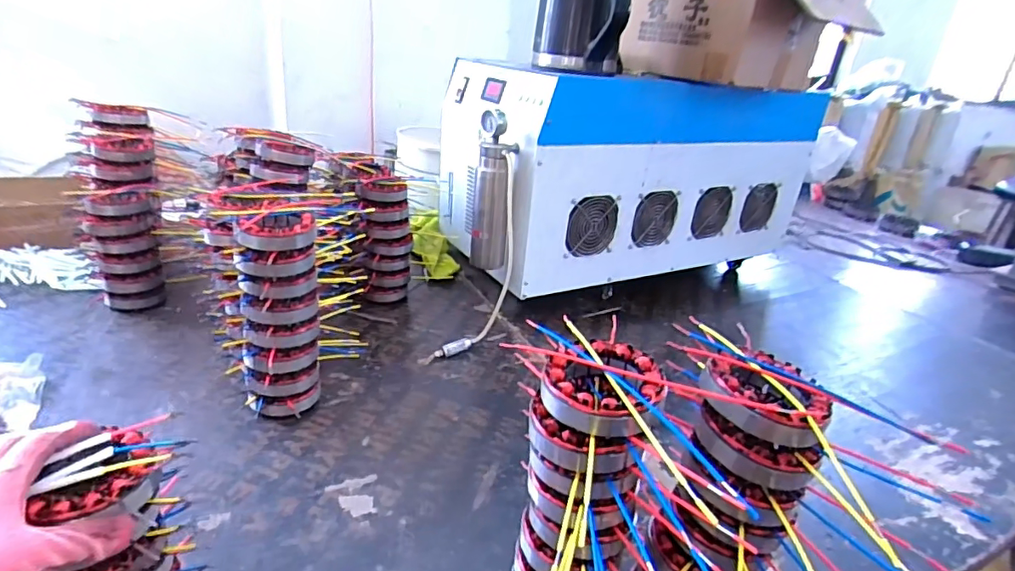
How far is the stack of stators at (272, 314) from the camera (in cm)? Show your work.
Opposite edges: (273, 212), (281, 418)
Real size ≈ 24.9 cm
Apparent size = √((281 - 273)² + (418 - 212)²) = 206 px
Focal length ≈ 540 px
Distance = focal length · real size / apparent size = 540 · 24.9 / 206 = 65.3 cm
